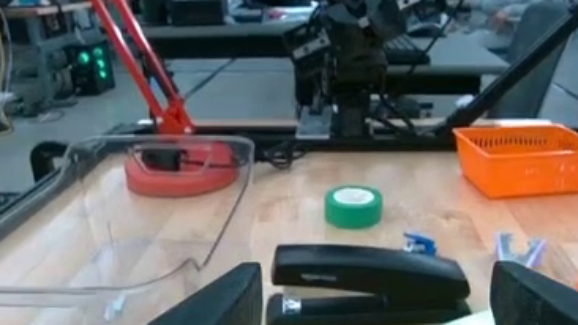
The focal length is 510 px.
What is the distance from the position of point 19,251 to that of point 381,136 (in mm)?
487

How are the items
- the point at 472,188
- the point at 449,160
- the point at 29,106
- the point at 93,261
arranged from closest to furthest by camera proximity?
the point at 93,261, the point at 472,188, the point at 449,160, the point at 29,106

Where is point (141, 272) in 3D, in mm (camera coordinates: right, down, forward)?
(-131, 99, 464)

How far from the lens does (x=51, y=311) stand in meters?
0.263

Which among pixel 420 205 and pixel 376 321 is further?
pixel 420 205

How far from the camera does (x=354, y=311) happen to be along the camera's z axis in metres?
0.374

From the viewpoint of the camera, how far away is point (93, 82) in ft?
16.421

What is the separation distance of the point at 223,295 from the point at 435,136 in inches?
27.46

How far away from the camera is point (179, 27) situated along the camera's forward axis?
1.100 metres

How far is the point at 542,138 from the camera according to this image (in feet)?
2.126

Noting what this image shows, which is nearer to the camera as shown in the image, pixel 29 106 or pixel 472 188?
pixel 472 188

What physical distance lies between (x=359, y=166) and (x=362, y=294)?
12.41 inches

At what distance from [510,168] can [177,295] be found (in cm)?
43.5

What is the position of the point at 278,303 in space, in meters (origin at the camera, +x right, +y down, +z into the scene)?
(-0.007, 0.108, 0.388)

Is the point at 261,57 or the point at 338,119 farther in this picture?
the point at 261,57

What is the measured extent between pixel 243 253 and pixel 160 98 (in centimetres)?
28.5

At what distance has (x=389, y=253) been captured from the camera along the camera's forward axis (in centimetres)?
38.1

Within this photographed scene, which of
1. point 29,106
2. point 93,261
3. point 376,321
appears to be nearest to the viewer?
point 376,321

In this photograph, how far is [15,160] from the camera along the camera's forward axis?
11.222 ft

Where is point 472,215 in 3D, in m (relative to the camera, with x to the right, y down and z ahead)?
(0.202, 0.058, 0.543)

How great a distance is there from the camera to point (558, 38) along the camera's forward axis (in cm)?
68.6

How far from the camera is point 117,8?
24.77 inches

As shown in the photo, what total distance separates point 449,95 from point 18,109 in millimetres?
4258
